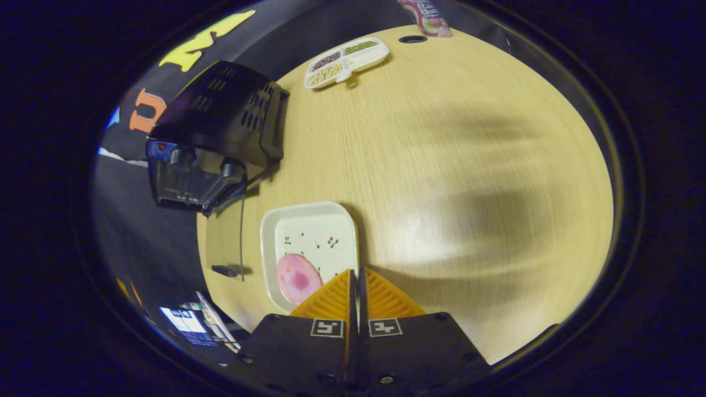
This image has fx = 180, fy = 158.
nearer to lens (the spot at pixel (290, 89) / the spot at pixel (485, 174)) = The spot at pixel (485, 174).
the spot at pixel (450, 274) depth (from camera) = 10.9 centimetres.
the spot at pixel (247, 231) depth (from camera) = 25.7 centimetres.
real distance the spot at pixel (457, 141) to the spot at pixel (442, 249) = 9.9 centimetres.
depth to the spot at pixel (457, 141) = 12.0 centimetres.
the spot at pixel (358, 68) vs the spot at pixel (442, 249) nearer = The spot at pixel (442, 249).
